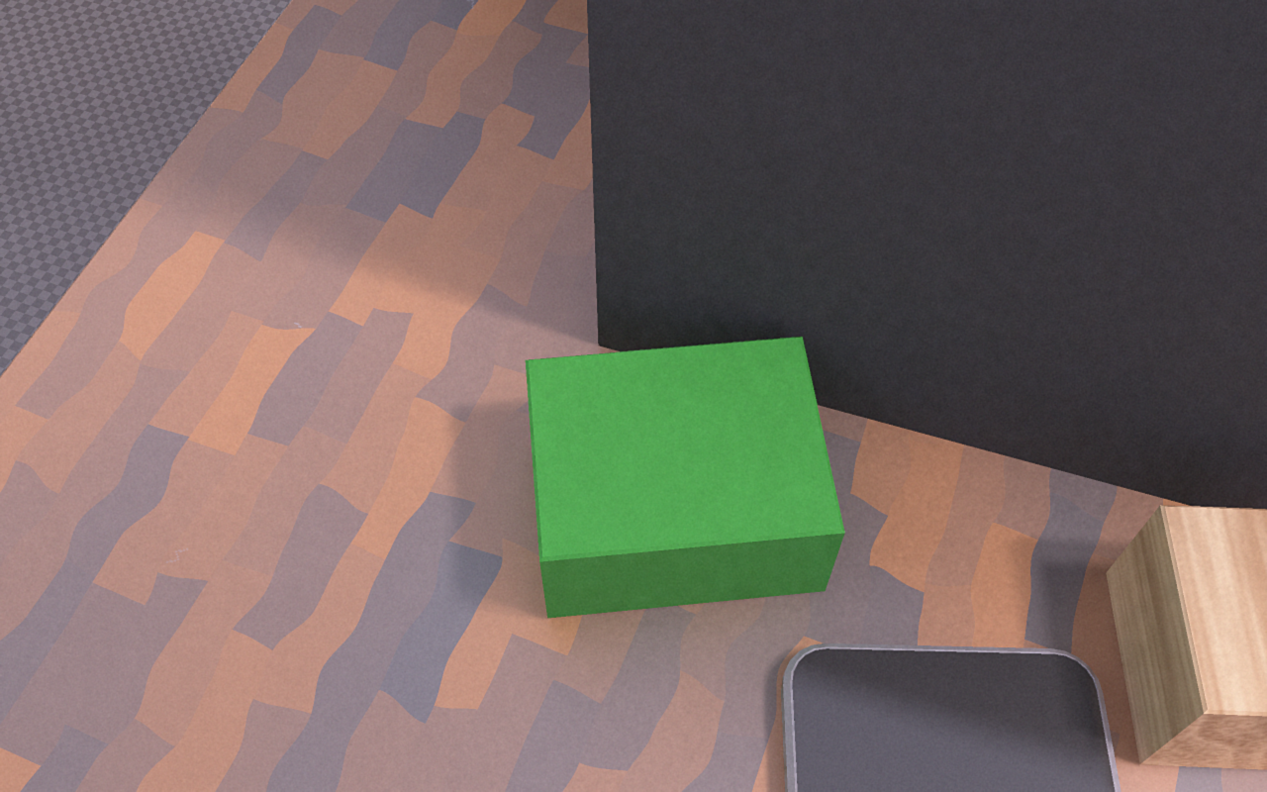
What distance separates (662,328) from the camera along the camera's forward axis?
0.34 m

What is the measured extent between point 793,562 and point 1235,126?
0.13m

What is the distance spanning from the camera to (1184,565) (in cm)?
27.5

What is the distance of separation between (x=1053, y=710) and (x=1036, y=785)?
1.9 cm

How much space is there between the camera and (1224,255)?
25.2cm

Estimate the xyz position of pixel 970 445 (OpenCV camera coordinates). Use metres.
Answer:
(0.091, 0.013, 0.336)

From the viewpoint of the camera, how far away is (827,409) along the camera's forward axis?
0.34 metres

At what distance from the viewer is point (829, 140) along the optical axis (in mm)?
260

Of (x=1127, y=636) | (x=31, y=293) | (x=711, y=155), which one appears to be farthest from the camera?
(x=31, y=293)

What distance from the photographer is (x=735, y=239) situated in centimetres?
29.6

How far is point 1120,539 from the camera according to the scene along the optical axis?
0.32 meters

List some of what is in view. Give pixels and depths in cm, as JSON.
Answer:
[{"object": "box", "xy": [680, 477], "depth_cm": 29.1}]

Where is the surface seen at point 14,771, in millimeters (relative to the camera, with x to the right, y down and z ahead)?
(-144, 87, 288)

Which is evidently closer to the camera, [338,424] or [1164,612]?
[1164,612]

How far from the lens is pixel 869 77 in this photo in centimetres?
24.3

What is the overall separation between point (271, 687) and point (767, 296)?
0.15m

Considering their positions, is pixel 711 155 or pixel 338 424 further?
pixel 338 424

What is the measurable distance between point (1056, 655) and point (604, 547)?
112mm
